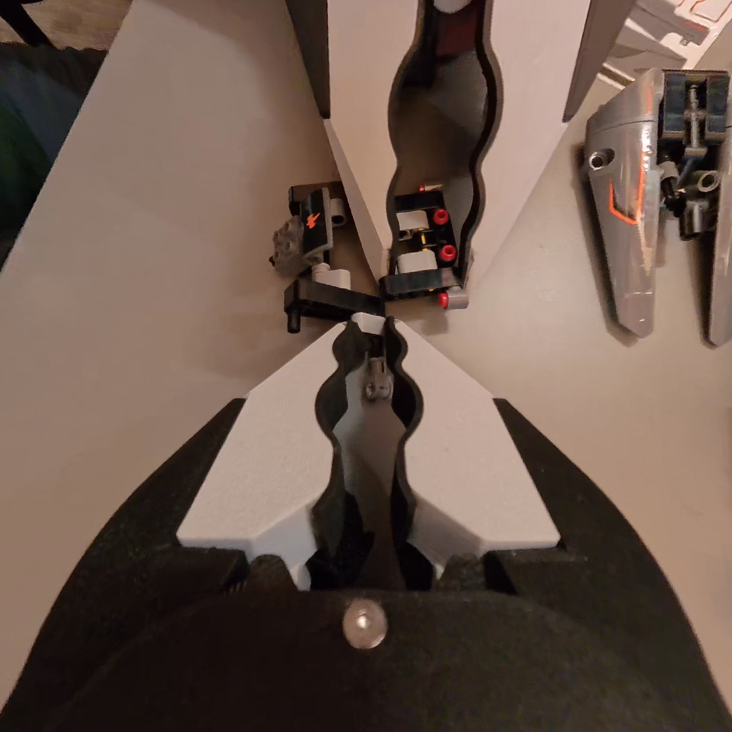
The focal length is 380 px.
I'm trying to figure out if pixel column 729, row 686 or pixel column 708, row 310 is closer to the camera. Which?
pixel column 729, row 686

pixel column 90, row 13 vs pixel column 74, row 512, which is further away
pixel column 90, row 13

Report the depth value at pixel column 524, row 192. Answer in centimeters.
about 12.4 cm

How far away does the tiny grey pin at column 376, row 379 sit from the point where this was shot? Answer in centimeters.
about 14.6 cm

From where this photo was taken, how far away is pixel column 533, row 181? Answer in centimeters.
about 12.3 cm

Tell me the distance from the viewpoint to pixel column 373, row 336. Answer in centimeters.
about 14.5 cm

